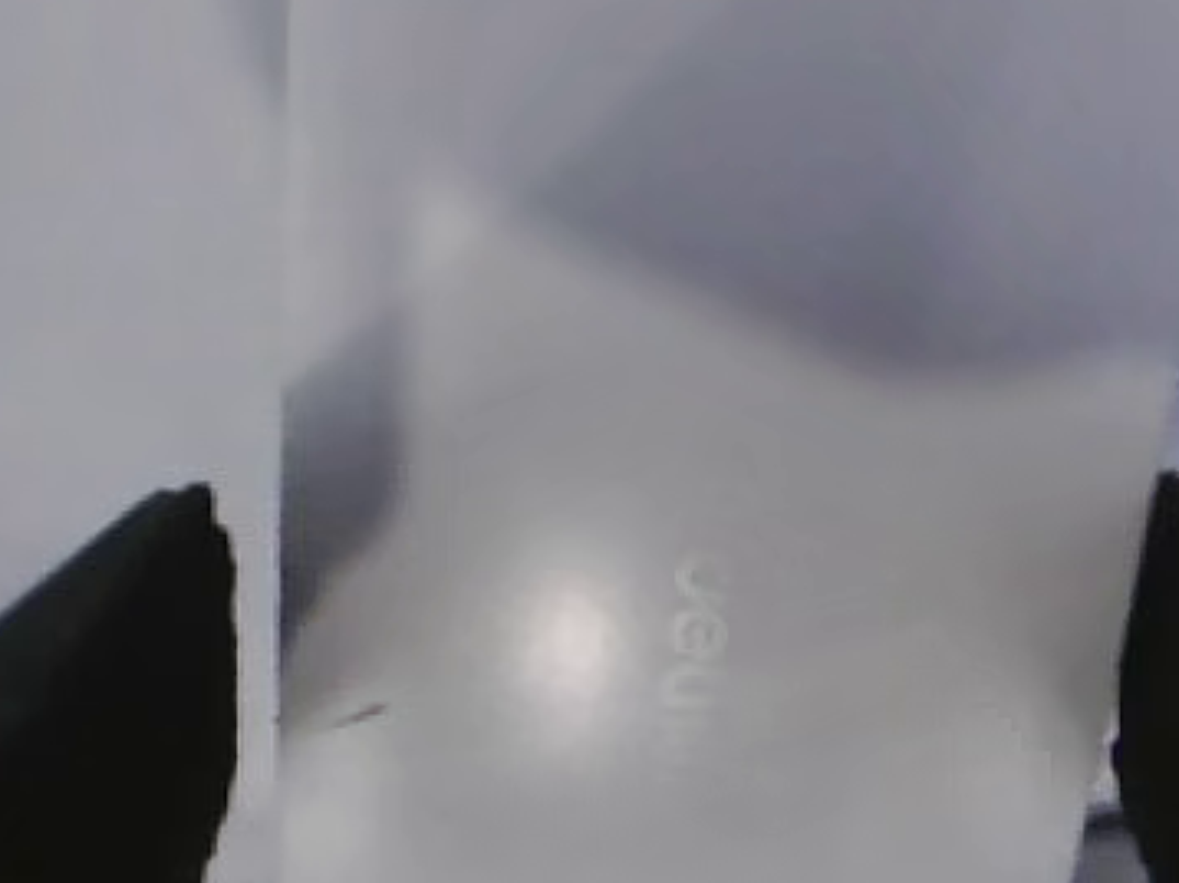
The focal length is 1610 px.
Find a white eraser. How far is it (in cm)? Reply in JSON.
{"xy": [742, 341], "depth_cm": 11.2}
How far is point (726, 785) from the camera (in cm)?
12.3
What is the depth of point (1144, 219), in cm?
11.0
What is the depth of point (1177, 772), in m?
0.108
